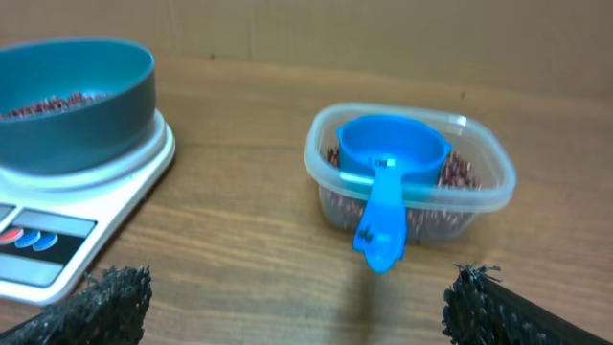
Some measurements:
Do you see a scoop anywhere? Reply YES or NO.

YES

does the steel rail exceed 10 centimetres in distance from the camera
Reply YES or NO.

No steel rail visible

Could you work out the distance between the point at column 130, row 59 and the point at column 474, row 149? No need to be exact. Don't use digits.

Thirty-five centimetres

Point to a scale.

column 105, row 207

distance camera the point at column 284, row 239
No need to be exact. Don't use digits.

Twenty-six centimetres

